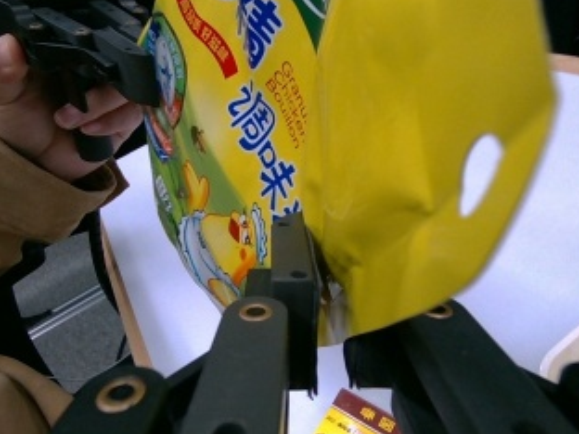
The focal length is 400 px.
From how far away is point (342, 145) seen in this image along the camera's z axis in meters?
0.072

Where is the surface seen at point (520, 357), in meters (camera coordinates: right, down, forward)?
(0.134, 0.081, 0.233)

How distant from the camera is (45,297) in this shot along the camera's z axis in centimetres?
147.4

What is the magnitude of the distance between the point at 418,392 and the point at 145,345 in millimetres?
293

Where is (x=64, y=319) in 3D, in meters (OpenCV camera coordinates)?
(-0.768, 0.351, 1.361)

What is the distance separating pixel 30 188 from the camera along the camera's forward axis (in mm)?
292

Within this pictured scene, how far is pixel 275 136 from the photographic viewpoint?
0.117 metres

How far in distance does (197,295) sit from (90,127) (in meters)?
0.156

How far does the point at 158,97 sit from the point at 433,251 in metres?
0.157

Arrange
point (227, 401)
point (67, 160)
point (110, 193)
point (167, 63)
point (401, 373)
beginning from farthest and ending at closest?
point (110, 193)
point (67, 160)
point (167, 63)
point (401, 373)
point (227, 401)

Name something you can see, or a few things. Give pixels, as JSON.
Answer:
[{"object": "yellow pouch", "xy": [329, 134]}]

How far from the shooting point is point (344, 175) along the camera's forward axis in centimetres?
7.3

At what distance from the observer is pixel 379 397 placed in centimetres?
23.7

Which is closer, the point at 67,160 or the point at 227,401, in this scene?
the point at 227,401

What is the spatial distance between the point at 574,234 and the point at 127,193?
0.457 m

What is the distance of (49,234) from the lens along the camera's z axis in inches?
12.88

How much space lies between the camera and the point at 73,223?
332mm

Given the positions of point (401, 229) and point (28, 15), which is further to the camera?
point (28, 15)
